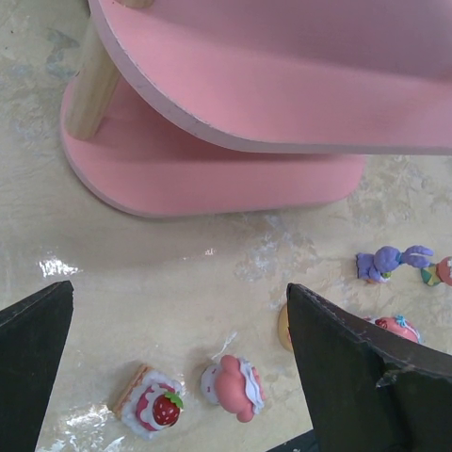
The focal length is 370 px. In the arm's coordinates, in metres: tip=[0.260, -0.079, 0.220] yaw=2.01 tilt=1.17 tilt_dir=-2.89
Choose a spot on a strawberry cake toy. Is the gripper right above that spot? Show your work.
Strawberry cake toy: at (149, 405)
Where the gripper would land: (91, 315)
Gap right in the picture ≈ 0.042 m
Gap up in the picture ≈ -0.069 m
Picture right, in the arm's axes = (cos(yaw), sin(yaw)) = (cos(2.01), sin(2.01)) = (-0.425, 0.905)
Picture up, in the arm's axes = (-sin(yaw), cos(yaw)) = (-0.905, -0.425)
Move = gap right × picture right + gap up × picture up = 0.042 × (-0.425, 0.905) + (-0.069) × (-0.905, -0.425) = (0.045, 0.067) m
Goal = tip + move = (0.260, -0.079) + (0.045, 0.067) = (0.305, -0.012) m
Length of the move = √(0.045² + 0.067²) = 0.081 m
Lined up (within 0.02 m)? 0.081 ≥ 0.02, so no
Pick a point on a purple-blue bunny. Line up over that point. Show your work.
Purple-blue bunny: at (375, 267)
Where the gripper would land: (91, 315)
Gap right in the picture ≈ 0.347 m
Gap up in the picture ≈ 0.069 m
Picture right, in the arm's axes = (cos(yaw), sin(yaw)) = (cos(2.01), sin(2.01)) = (-0.425, 0.905)
Picture up, in the arm's axes = (-sin(yaw), cos(yaw)) = (-0.905, -0.425)
Move = gap right × picture right + gap up × picture up = 0.347 × (-0.425, 0.905) + 0.069 × (-0.905, -0.425) = (-0.210, 0.285) m
Goal = tip + move = (0.260, -0.079) + (-0.210, 0.285) = (0.050, 0.206) m
Length of the move = √((-0.210)² + 0.285²) = 0.354 m
Lined up before moving (within 0.02 m)? 0.354 ≥ 0.02, so no
